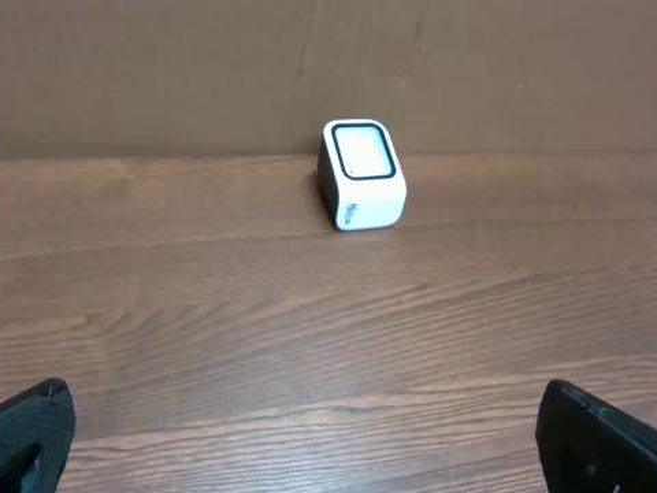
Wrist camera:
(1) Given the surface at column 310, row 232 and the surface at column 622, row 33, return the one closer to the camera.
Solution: surface at column 310, row 232
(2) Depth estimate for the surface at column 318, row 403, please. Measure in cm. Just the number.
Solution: 40.3
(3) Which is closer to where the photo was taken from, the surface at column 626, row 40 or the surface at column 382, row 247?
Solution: surface at column 382, row 247
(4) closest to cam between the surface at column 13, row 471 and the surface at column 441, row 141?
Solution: surface at column 13, row 471
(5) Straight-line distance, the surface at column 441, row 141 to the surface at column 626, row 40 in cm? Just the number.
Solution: 28.9
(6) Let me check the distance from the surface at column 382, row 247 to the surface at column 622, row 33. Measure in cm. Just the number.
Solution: 47.8
